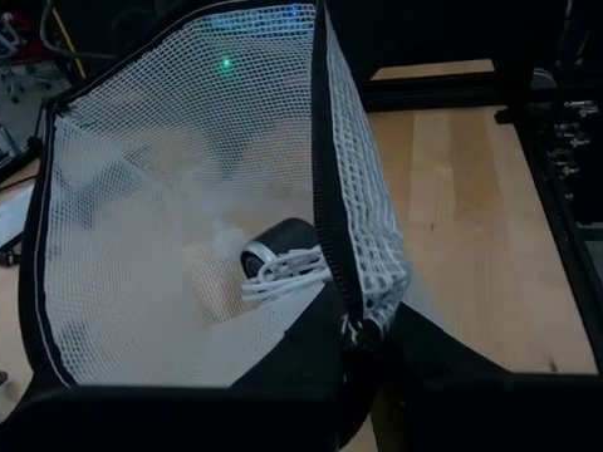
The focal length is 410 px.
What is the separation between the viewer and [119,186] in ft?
0.642

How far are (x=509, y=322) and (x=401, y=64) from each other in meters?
0.535

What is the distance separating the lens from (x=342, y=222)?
0.277 ft

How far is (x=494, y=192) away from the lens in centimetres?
39.6

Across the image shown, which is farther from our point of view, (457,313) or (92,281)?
(457,313)

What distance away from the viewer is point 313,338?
0.235 ft

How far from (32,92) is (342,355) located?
5.414m

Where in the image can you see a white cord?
(282,261)

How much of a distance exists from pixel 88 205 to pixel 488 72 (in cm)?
60.1

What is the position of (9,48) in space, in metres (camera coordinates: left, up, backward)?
(2.982, 1.814, -4.158)

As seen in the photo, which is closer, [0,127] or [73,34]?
[73,34]

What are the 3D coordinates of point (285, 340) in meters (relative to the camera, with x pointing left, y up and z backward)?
(0.003, -0.020, -0.071)

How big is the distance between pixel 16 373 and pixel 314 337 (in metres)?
0.350

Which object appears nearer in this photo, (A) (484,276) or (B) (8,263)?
(A) (484,276)

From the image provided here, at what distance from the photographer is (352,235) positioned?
0.083m

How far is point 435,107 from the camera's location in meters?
0.570

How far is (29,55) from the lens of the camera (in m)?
4.269

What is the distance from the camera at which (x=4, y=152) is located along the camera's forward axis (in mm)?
3257
